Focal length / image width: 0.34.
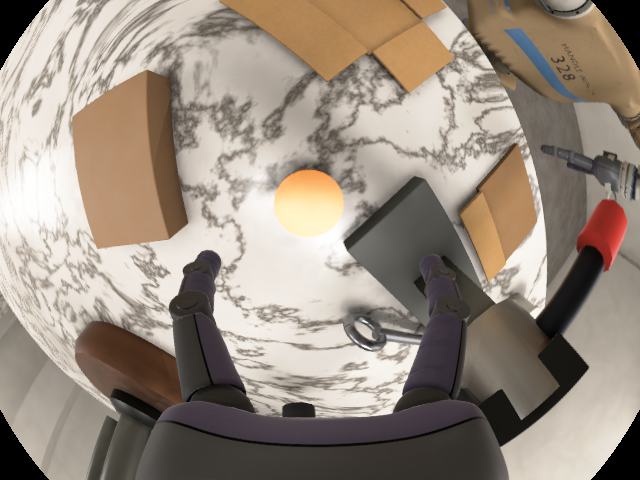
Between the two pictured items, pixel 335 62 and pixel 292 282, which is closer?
pixel 335 62

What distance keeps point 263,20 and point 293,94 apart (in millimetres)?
97

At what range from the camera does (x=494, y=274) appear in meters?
0.30

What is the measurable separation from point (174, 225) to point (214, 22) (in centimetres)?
24.2

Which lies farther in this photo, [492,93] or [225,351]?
[492,93]

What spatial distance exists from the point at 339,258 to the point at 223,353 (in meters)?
0.22

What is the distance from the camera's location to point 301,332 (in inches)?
12.63

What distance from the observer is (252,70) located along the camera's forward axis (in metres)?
0.17

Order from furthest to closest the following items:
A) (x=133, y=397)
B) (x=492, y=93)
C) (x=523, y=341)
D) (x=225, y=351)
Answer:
1. (x=133, y=397)
2. (x=492, y=93)
3. (x=523, y=341)
4. (x=225, y=351)

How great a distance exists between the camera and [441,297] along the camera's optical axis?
0.09 m

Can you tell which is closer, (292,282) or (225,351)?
(225,351)

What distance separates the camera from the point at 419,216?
9.05 inches

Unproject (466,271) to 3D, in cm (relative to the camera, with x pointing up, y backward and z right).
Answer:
(-4.7, -27.4, 21.9)

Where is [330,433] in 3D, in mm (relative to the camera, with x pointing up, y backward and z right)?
(-36, -30, 2)

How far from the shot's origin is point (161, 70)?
15.1 cm

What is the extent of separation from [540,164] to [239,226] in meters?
2.27

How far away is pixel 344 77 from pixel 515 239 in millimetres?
383

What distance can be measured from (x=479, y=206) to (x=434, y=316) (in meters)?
0.25

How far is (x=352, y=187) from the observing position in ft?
0.78

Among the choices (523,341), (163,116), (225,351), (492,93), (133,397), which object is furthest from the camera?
(133,397)

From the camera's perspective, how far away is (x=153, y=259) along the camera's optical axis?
0.25 meters

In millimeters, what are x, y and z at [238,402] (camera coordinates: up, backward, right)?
(-44, -45, -22)

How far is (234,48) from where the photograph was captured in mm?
157
